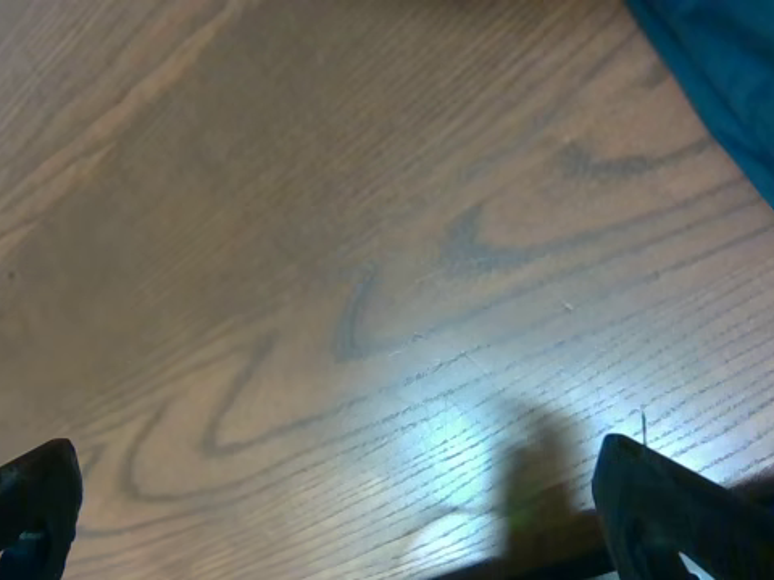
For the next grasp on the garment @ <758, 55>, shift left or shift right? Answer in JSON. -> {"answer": "right"}
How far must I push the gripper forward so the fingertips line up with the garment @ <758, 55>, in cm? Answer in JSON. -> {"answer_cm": 18.6}
